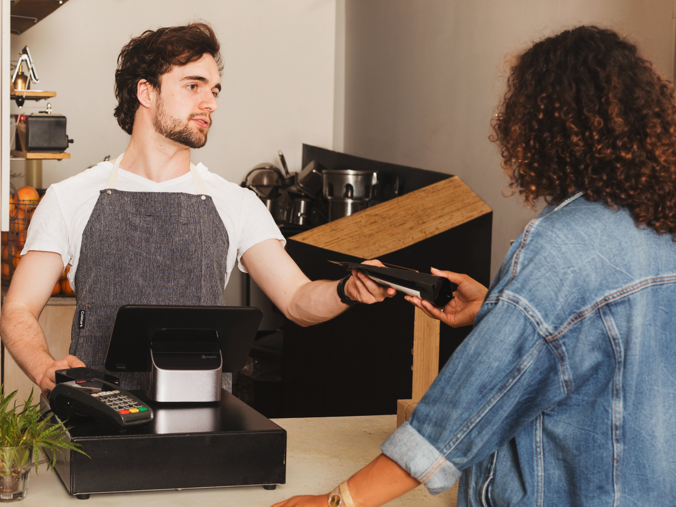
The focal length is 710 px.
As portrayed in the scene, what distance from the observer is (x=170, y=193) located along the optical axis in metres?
1.74

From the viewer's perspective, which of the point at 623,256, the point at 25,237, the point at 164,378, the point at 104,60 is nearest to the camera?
the point at 623,256

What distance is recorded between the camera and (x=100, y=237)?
5.52 feet

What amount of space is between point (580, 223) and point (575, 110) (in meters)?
0.14

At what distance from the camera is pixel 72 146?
175 inches

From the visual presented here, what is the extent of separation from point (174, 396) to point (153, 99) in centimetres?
84

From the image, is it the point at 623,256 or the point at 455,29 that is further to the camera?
the point at 455,29

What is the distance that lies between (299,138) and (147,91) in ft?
10.9

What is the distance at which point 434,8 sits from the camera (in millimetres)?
3498

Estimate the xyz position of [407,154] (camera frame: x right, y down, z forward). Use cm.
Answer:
(37, -53, 381)

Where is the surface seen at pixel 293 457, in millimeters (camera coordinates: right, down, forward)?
(-85, 385, 1340)

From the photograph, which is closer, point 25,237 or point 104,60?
point 25,237

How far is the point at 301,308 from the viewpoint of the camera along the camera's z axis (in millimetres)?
1678

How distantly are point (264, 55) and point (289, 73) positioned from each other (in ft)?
0.69

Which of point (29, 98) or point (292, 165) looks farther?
point (292, 165)

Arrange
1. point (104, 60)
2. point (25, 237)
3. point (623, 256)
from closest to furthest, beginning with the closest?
point (623, 256) < point (25, 237) < point (104, 60)

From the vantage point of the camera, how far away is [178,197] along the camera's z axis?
5.73 feet

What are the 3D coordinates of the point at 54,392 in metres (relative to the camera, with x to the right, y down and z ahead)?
(-0.46, 0.23, 1.15)

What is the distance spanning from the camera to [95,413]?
1.12 m

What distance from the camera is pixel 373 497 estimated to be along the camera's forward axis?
869 millimetres

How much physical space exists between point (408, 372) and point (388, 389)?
0.42ft

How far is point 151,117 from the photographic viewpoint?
1779 millimetres

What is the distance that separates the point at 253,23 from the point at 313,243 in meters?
2.60
